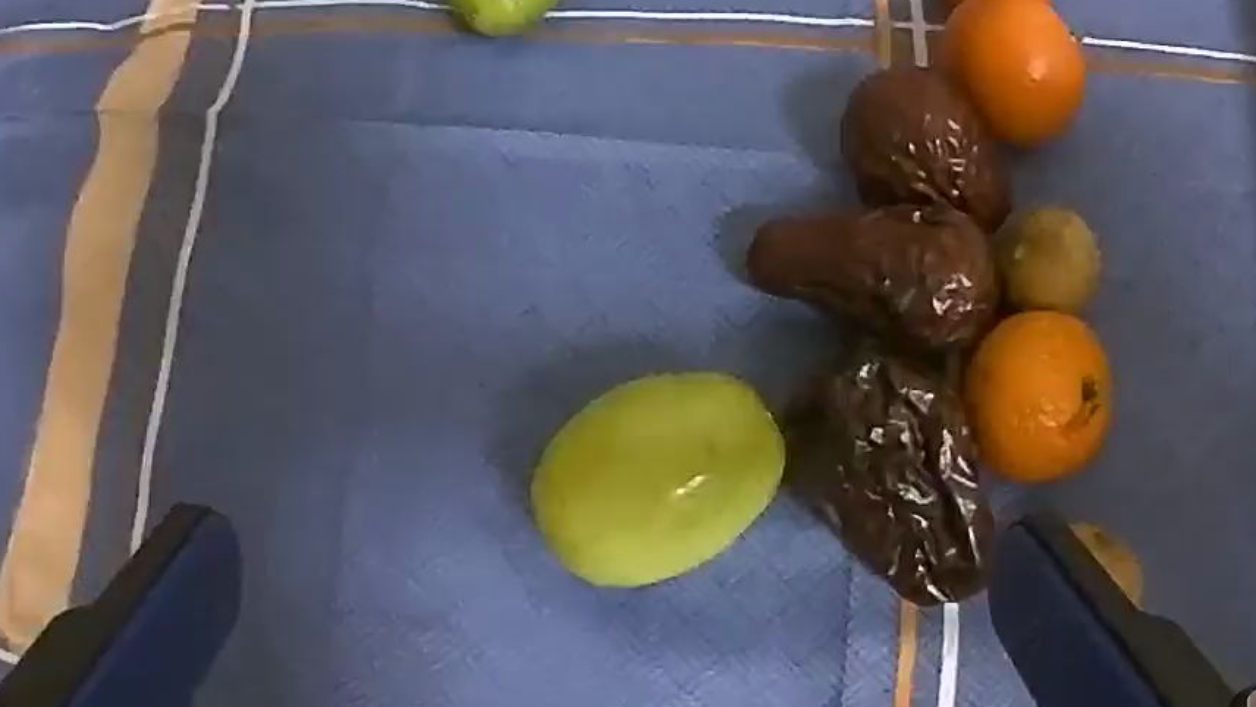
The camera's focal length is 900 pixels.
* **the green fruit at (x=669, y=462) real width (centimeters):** 4.8
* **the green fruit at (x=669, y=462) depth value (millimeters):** 161
